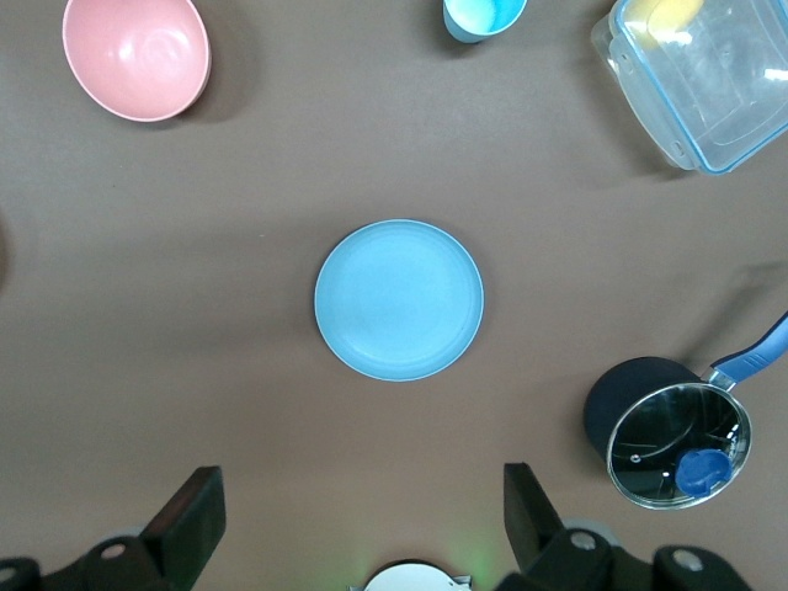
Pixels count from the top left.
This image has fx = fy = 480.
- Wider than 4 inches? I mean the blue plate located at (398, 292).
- Yes
